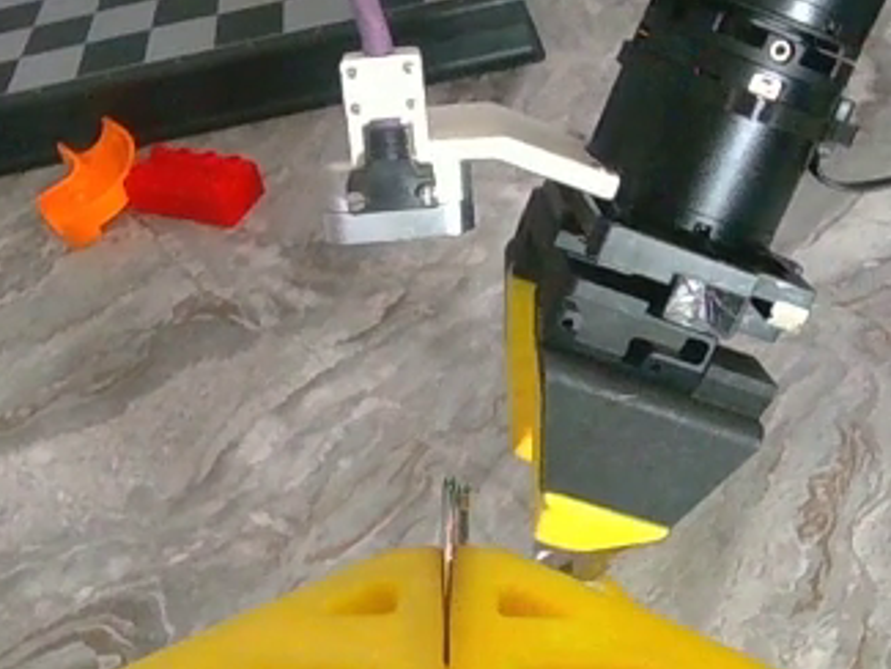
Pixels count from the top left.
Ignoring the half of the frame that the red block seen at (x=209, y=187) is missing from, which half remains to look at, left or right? Left
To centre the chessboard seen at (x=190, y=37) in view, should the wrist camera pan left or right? Left
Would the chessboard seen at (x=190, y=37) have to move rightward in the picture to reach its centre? Yes
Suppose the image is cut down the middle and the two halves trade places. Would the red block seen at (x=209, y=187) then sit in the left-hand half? No
